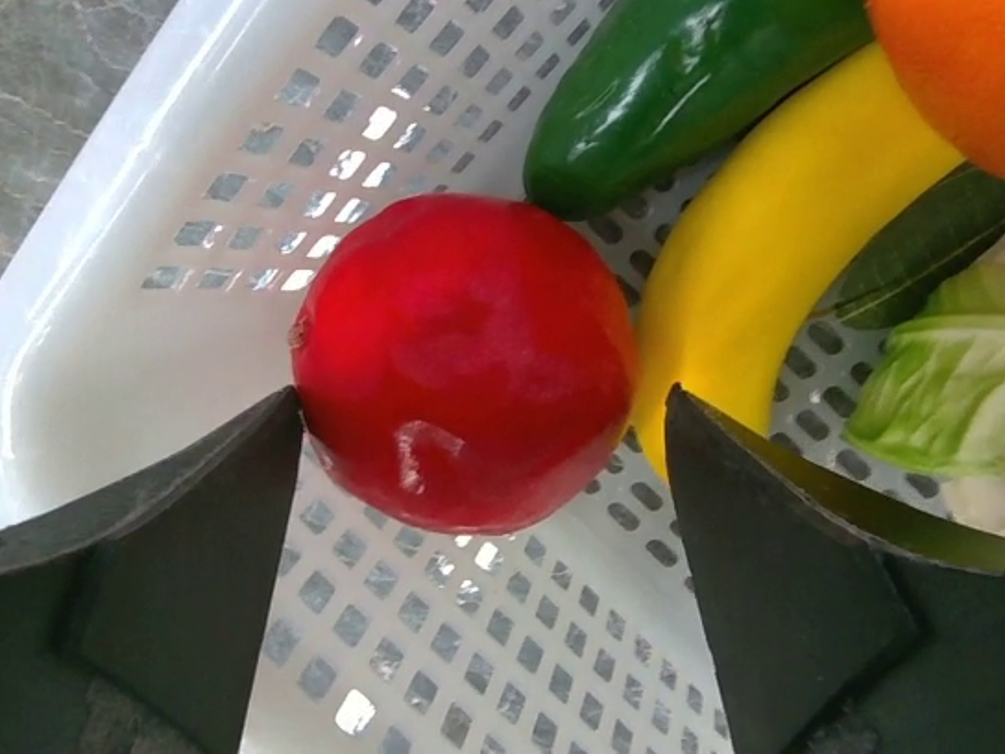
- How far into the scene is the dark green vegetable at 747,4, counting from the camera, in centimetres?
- About 14 cm.
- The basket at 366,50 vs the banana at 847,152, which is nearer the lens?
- The basket.
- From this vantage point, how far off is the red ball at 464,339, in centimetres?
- About 13 cm.
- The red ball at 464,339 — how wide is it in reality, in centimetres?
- About 7 cm.
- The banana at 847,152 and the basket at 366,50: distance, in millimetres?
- About 99 mm.
